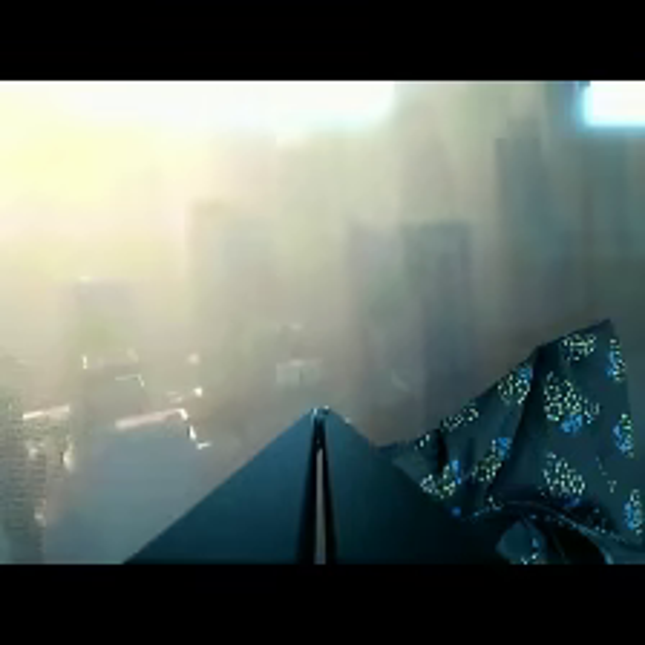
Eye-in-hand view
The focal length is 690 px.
How far into the scene is the spot at pixel (197, 364), counting from the camera, in cm? Tell me briefly.

Estimated at 37.4 cm.

Distance between the spot at pixel (372, 99) and the spot at pixel (502, 513) please
I need it in cm. Answer in a sentence.

I get 25.5 cm.

So is the spot at pixel (358, 168) further from the camera than 21 cm, would you say? True or false?

true

What's the camera's distance to the spot at pixel (393, 439), in cm? Tell me briefly.

Depth: 42.3 cm.

Estimate the distance from the camera to the spot at pixel (139, 476). I need it in cm. Tell me briefly.

Looks like 36.7 cm.

